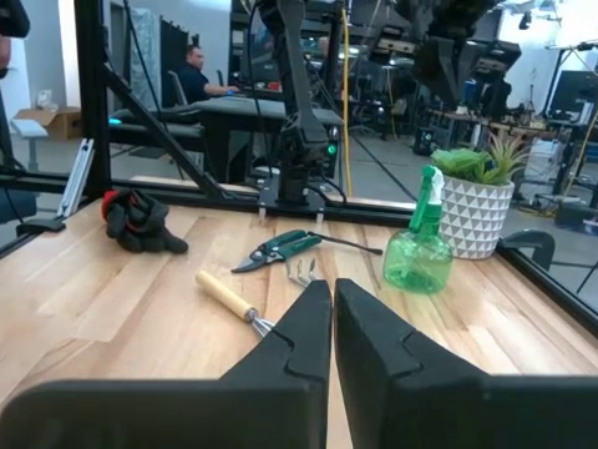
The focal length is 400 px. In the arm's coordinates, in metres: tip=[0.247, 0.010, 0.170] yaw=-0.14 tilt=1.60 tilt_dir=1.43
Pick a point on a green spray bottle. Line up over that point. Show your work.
Green spray bottle: at (417, 261)
Going straight down, the gripper lands: below the image
Gap right in the image: about 0.160 m
Gap up in the image: about 0.369 m
Image right, in the arm's axes = (cos(yaw), sin(yaw)) = (cos(-0.14), sin(-0.14)) = (0.990, -0.140)
Image up, in the arm's axes = (-sin(yaw), cos(yaw)) = (0.140, 0.990)
Move = gap right * image right + gap up * image up = 0.160 * (0.990, -0.140) + 0.369 * (0.140, 0.990) = (0.210, 0.343) m
Goal = tip + move = (0.247, 0.010) + (0.210, 0.343) = (0.457, 0.353) m
Length of the move = sqrt(0.210^2 + 0.343^2) = 0.402 m
Lined up before the move (within 0.02 m)? 0.402 >= 0.02, so no
